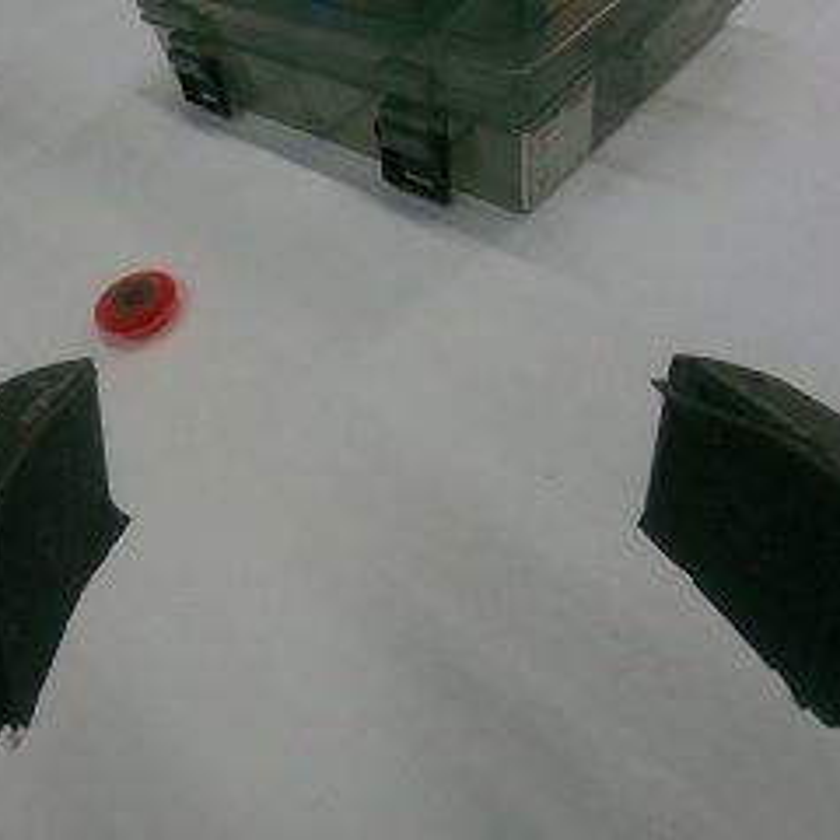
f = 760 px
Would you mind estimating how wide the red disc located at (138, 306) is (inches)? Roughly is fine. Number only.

1

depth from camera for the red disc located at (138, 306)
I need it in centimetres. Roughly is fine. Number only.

25

